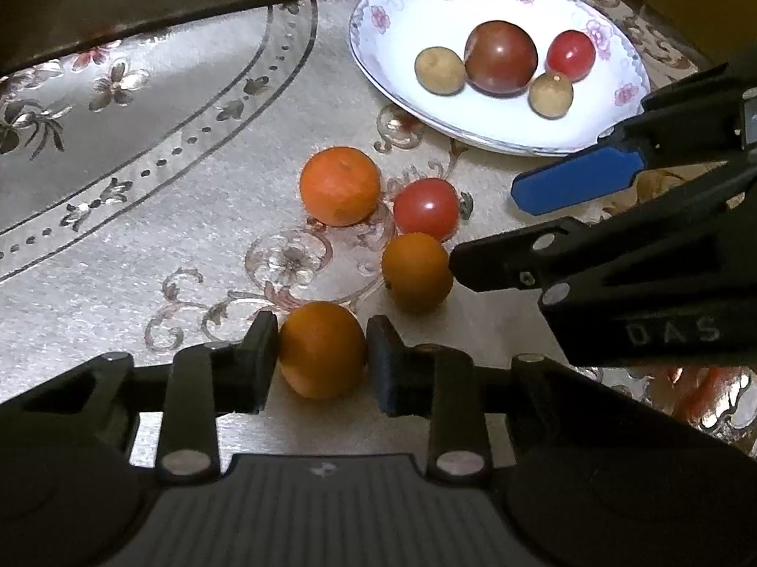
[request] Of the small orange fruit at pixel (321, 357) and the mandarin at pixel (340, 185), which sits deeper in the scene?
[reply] the mandarin
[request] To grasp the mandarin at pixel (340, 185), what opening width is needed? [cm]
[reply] 3.5 cm
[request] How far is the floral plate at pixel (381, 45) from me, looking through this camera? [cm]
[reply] 26.3 cm
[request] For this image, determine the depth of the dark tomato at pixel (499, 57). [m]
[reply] 0.224 m
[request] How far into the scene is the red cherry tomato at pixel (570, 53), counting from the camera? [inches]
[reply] 9.3 in
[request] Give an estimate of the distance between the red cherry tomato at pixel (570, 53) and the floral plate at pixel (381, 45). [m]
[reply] 0.116 m
